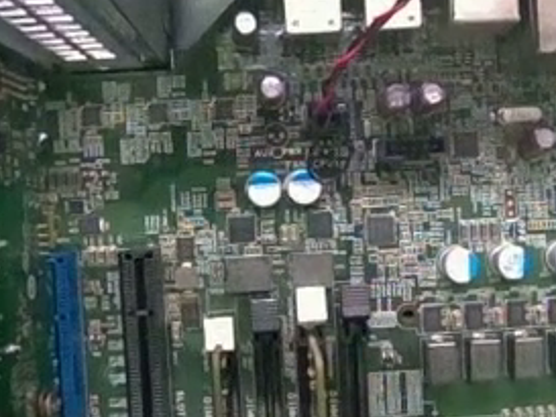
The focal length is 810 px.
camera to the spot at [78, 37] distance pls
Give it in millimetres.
159mm
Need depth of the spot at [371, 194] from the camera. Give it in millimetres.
196mm
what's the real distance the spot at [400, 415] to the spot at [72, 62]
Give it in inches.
4.5in
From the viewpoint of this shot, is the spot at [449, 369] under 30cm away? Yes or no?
yes
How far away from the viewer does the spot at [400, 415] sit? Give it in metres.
0.196m
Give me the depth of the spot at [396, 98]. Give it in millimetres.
183mm
